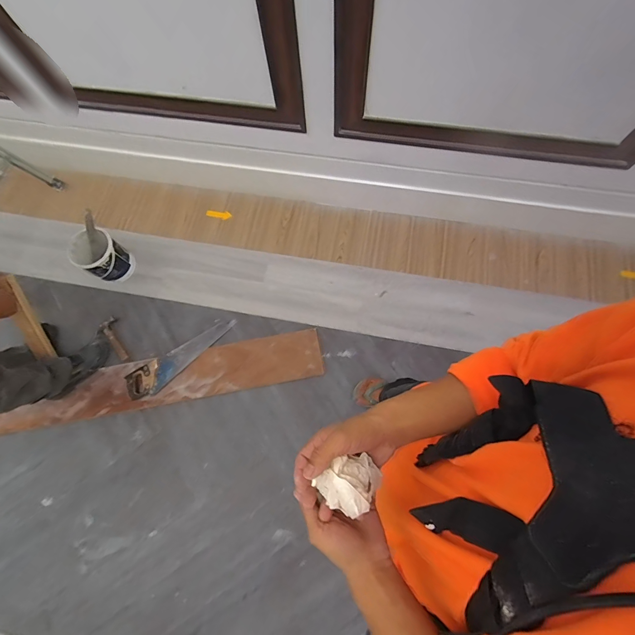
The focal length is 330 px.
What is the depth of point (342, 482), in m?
0.35
